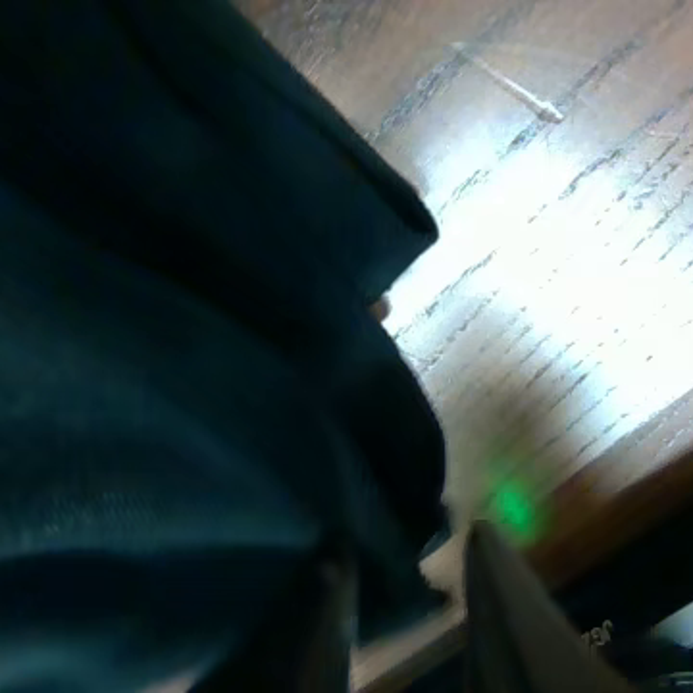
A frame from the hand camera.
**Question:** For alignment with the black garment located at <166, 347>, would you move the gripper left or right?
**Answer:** left

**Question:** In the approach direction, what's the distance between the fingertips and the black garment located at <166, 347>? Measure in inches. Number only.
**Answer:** 1.4

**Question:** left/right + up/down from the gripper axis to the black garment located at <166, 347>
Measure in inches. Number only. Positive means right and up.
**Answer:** (-1.8, 0.8)

